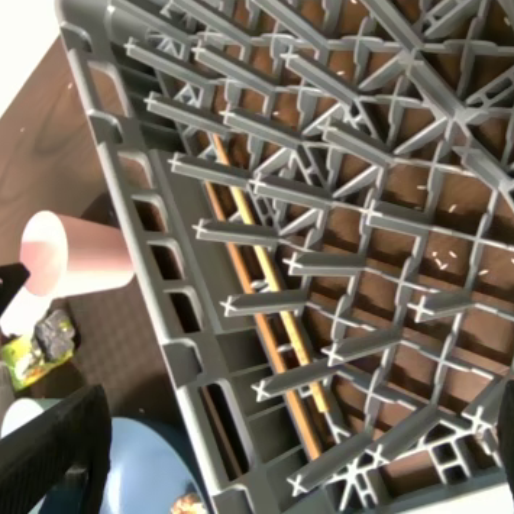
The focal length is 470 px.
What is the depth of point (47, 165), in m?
0.570
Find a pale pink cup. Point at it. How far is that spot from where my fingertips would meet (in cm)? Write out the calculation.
Where the fingertips would meet: pixel (307, 423), depth ≈ 9.5 cm
Pale pink cup: pixel (76, 259), depth ≈ 39.5 cm
Ahead = object depth − fingertip depth = 39.5 − 9.5 = 30.0 cm
Right of the fingertips ≈ -19.6 cm
Down from the fingertips ≈ -2.7 cm
Total distance = √(ahead² + right² + down²) = √(30.0² + (-19.6)² + (-2.7)²) = 35.9 cm
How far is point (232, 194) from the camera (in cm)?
37.6
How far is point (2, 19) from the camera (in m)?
0.527
